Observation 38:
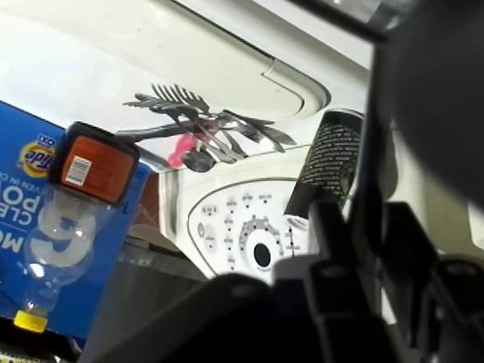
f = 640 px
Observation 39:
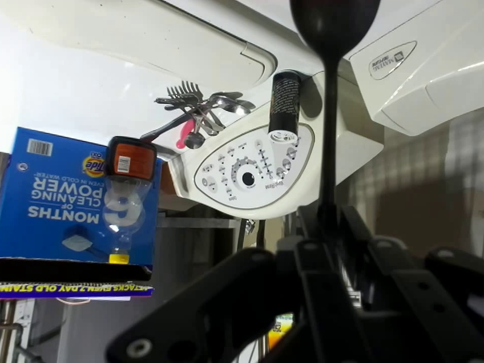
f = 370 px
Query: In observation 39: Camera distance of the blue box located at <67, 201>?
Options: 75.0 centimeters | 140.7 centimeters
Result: 75.0 centimeters
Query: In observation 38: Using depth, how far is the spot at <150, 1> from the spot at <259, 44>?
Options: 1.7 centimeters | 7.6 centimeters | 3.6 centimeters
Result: 7.6 centimeters
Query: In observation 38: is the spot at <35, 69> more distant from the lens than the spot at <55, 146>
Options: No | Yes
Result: No
